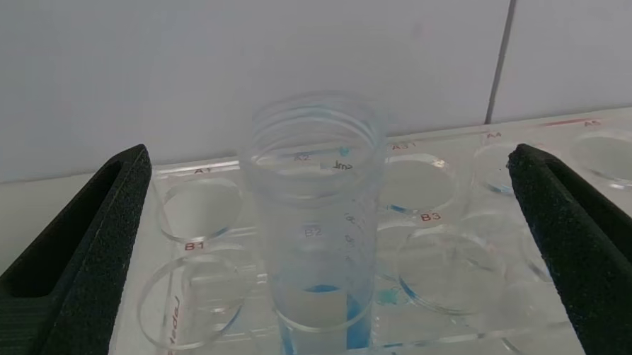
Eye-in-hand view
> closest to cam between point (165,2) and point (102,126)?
point (165,2)
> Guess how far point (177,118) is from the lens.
26.4 centimeters
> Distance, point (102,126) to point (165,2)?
8.7 centimeters
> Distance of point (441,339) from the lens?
17.5 centimeters
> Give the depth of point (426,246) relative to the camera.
20.8 centimeters
